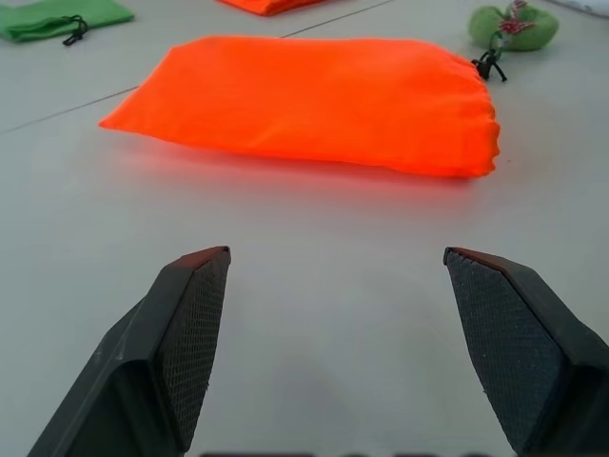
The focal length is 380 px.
1. Along the viewing direction, how far away is the spot at pixel (220, 312)?
3.7 in
2. What's the length of the vector from the spot at pixel (528, 352) to the spot at pixel (421, 146)?
5.6 in
3. Estimate how far from the lens the spot at pixel (483, 381) is.
3.2 in
4. what depth is the spot at pixel (421, 146) at
7.6 in
5. Depth to the spot at pixel (322, 149), please.
7.8 in
6. How do the spot at pixel (528, 352) and the spot at pixel (361, 442) compare, which is closer to the camera?
the spot at pixel (528, 352)
